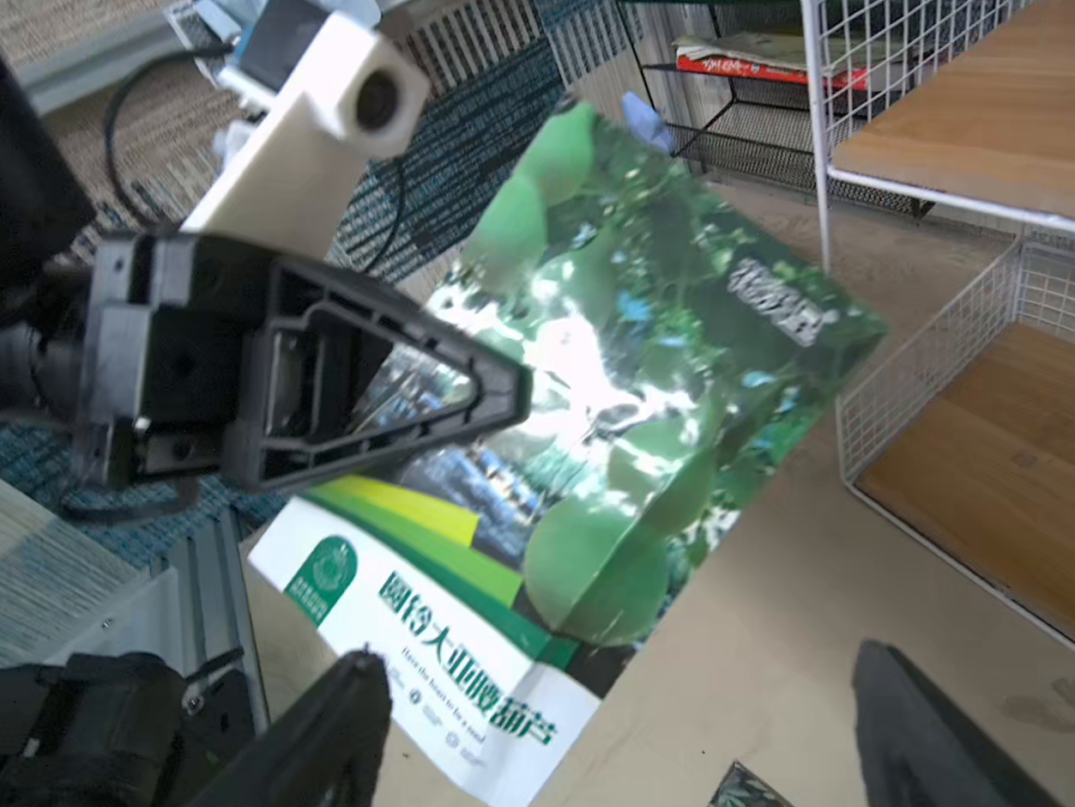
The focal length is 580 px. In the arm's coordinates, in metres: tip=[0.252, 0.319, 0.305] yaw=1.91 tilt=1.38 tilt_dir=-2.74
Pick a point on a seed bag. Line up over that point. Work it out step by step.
Seed bag: at (631, 379)
Going straight down, the gripper lands: below the picture
Error right in the picture: about 0.001 m
Error up in the picture: about 0.079 m
Picture right, in the arm's axes = (cos(yaw), sin(yaw)) = (cos(1.91), sin(1.91)) = (-0.333, 0.943)
Picture up, in the arm's axes = (-sin(yaw), cos(yaw)) = (-0.943, -0.333)
Move = error right * picture right + error up * picture up = 0.001 * (-0.333, 0.943) + 0.079 * (-0.943, -0.333) = (-0.075, -0.025) m
New position = tip + move = (0.252, 0.319) + (-0.075, -0.025) = (0.177, 0.294) m
Length of the move = sqrt((-0.075)^2 + (-0.025)^2) = 0.079 m
Lined up before the move (within 0.02 m)? 0.079 >= 0.02, so no
